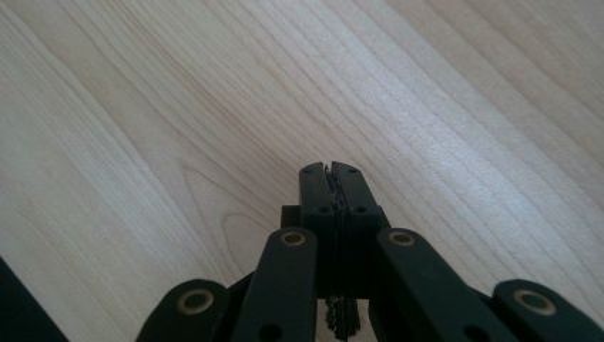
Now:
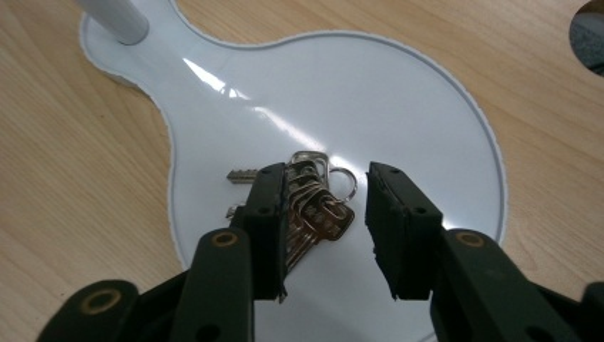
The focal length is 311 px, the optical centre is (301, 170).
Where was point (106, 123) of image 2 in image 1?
out of view
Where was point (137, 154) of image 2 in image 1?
out of view
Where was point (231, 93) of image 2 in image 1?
out of view
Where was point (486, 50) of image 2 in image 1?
out of view
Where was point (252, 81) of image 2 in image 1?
out of view
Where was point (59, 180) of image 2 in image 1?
out of view
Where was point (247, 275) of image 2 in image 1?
on the gripper
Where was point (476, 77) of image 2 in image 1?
out of view
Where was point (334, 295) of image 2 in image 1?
out of view
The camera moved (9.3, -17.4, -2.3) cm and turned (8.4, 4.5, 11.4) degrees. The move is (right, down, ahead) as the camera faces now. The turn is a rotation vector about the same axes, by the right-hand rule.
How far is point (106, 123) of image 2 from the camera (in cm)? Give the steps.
In image 1: out of view, so can't triangulate
Estimated depth ~ 18.1 cm
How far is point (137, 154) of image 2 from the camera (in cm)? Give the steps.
In image 1: out of view, so can't triangulate
Estimated depth ~ 17.8 cm
